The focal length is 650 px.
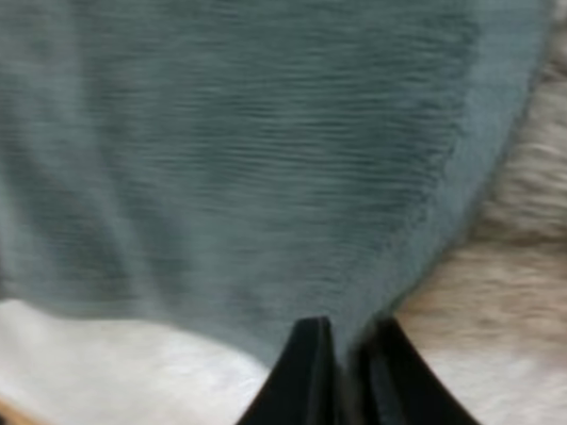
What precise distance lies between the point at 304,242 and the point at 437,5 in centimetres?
6.2

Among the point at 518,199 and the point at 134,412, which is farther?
the point at 134,412

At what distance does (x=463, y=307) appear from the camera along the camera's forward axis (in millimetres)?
135

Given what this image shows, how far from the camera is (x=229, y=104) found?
0.146 metres

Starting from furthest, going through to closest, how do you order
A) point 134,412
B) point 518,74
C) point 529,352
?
point 134,412 > point 529,352 > point 518,74

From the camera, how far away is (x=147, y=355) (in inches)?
10.49

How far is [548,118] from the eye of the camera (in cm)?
11.5

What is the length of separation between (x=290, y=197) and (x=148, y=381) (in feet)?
0.524

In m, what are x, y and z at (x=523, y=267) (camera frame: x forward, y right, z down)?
(0.149, 0.056, 0.013)

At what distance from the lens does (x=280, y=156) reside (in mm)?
144

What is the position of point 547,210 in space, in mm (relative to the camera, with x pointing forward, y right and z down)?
(134, 55, 0)

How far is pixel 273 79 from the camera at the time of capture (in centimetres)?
13.7

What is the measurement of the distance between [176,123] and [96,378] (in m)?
0.190

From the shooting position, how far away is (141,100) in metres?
0.164

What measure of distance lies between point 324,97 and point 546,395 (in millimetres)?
92

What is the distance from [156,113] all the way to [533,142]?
91 millimetres

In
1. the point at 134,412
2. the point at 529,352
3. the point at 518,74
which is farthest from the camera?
the point at 134,412

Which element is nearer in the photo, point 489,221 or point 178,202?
point 489,221

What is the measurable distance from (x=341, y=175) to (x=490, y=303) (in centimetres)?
4.5

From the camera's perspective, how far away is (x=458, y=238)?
12.7 cm

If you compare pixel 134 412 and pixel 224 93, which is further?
pixel 134 412

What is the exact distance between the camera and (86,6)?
16.2 centimetres

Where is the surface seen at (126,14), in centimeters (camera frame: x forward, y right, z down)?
(15.4, -3.6, -4.6)
